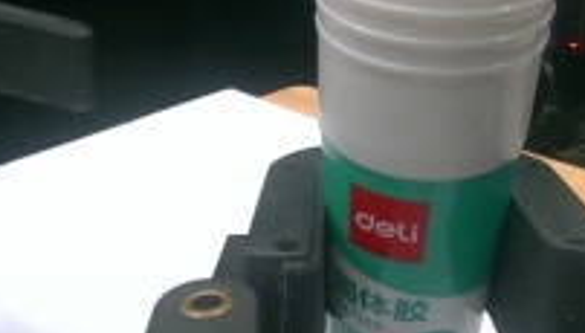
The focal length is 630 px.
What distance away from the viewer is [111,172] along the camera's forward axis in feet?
1.783

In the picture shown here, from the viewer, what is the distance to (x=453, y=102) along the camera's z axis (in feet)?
0.224

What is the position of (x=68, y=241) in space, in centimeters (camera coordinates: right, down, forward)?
(-15.4, 5.2, 44.7)

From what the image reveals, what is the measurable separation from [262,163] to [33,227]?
182mm

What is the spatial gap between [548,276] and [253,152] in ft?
1.618

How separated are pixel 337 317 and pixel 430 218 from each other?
27 mm

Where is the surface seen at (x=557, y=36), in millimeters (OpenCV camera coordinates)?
(839, -413, 1926)

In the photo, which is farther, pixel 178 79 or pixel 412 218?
pixel 178 79

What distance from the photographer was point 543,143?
191.2 centimetres

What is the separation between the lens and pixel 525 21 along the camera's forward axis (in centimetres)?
6.5

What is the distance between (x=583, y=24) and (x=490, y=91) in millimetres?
2130

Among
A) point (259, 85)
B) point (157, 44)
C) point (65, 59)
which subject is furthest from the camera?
point (259, 85)

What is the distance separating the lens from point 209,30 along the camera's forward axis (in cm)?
129.7

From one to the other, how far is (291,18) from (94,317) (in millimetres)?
1136

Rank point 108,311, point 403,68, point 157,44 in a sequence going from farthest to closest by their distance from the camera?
point 157,44 → point 108,311 → point 403,68

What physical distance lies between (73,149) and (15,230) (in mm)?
140

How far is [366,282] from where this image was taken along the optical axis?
87 mm

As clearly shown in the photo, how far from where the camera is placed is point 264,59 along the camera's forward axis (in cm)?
140.3

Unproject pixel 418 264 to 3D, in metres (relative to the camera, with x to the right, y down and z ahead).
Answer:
(0.017, 0.013, 0.082)

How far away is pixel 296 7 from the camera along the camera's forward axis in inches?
56.07

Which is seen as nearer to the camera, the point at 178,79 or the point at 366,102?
the point at 366,102

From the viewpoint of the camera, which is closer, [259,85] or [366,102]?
[366,102]

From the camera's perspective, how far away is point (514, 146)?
3.02 inches
